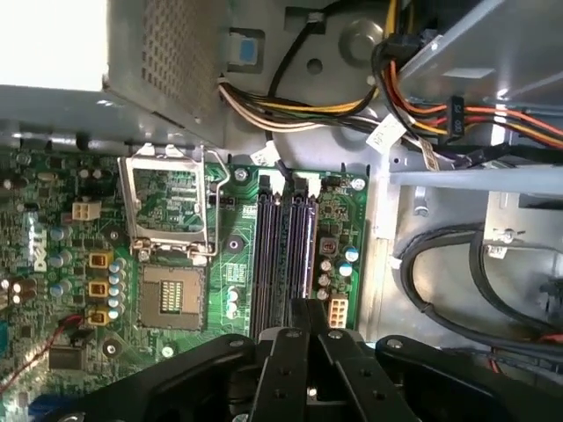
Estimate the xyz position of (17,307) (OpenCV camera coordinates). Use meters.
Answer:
(-0.170, 0.059, 0.220)

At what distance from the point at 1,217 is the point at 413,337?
281 mm

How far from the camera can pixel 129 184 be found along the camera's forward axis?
0.636 feet

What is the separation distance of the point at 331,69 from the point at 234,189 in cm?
9.6

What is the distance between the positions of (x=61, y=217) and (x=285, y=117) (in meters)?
0.149

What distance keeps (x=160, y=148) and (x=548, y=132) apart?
219mm

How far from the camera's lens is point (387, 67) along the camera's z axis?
16.6 centimetres

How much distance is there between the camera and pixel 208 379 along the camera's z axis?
0.096m

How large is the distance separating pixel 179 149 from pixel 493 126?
191 mm

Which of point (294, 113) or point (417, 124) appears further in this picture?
point (294, 113)

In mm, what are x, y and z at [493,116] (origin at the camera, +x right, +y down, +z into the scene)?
(121, -56, 197)

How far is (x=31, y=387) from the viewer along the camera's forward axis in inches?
8.91

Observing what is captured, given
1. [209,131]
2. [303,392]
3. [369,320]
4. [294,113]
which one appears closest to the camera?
[303,392]

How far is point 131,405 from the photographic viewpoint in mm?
78

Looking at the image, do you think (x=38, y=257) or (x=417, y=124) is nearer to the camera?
(x=417, y=124)

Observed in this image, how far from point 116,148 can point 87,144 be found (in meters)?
0.020

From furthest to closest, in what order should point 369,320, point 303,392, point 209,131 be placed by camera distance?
point 369,320 → point 209,131 → point 303,392

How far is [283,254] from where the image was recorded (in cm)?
21.3

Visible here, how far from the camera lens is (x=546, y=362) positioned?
0.717 ft

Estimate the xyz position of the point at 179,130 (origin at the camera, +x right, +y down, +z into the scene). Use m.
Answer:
(-0.039, -0.032, 0.133)

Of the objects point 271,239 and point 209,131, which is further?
point 271,239

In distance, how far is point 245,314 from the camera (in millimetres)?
224

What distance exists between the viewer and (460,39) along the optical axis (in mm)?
120
